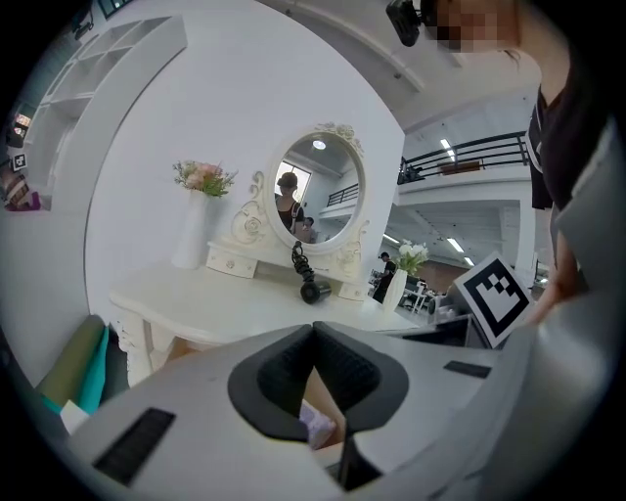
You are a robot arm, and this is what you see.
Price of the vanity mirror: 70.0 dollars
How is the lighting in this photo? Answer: The room is fairly bright and evenly lit, while the edges of the round fisheye view fade to black.
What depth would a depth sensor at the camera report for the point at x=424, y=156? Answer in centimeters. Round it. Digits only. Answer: 254
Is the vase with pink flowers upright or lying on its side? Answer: Upright
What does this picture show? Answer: A fisheye view over a gripper's dark jaws shows a white vanity table with an ornate oval mirror, vases of flowers on both sides, and a person standing at the right.
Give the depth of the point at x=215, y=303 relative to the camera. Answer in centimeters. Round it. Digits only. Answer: 28
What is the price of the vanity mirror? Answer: The vanity mirror costs 70.0 dollars.
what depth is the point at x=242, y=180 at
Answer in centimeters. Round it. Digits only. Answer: 54
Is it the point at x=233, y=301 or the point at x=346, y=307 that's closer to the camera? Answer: point at x=233, y=301
